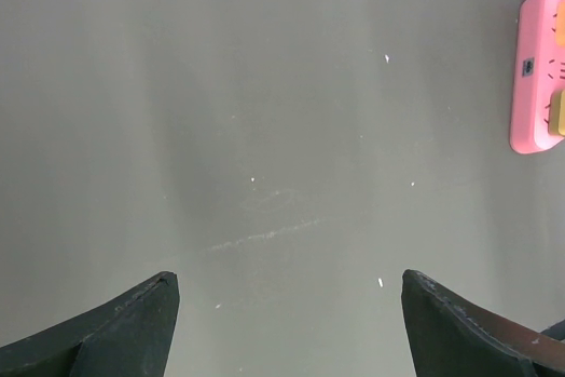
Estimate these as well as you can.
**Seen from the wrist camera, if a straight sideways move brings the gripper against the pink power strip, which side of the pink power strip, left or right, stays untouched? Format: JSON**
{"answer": "right"}

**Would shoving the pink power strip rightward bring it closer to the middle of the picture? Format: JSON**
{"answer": "no"}

